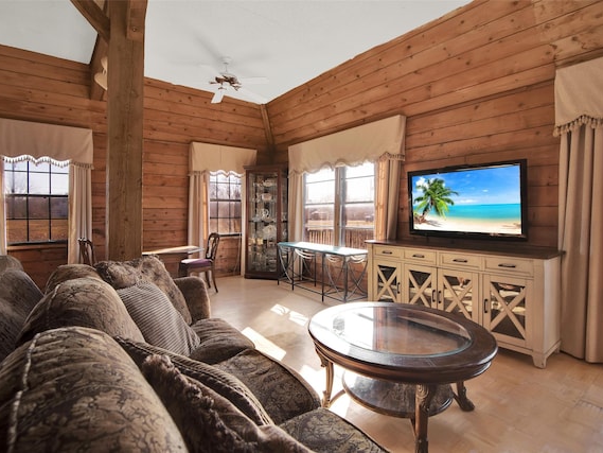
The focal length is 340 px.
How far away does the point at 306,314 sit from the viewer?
3931 mm

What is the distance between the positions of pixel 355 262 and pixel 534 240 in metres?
2.31

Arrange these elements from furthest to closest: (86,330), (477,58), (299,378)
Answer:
(477,58) → (299,378) → (86,330)

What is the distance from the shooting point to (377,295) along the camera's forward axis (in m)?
3.82

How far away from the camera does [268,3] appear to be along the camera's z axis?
8.91ft

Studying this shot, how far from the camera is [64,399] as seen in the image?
49cm

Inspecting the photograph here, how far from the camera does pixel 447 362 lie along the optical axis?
1498mm

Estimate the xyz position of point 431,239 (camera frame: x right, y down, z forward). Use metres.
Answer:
(1.51, 0.15, 3.83)

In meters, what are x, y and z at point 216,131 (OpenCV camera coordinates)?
(-1.48, -1.67, 5.93)

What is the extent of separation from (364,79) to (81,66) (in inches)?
154

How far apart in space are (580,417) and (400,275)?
1.83 metres

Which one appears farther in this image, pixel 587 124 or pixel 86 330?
pixel 587 124

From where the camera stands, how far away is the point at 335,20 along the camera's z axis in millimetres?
2891

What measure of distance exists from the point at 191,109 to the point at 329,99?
7.55 ft

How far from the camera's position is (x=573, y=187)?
274 cm

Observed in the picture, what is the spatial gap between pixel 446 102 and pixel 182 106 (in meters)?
3.96

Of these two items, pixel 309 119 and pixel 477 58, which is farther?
pixel 309 119

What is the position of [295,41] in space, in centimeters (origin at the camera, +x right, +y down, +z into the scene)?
(-6, -181, 330)

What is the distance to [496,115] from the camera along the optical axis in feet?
10.8

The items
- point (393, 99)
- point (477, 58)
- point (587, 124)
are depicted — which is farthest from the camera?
point (393, 99)

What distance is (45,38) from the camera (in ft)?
13.4

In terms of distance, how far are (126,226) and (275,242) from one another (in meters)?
3.64

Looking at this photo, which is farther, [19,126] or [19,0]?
[19,126]
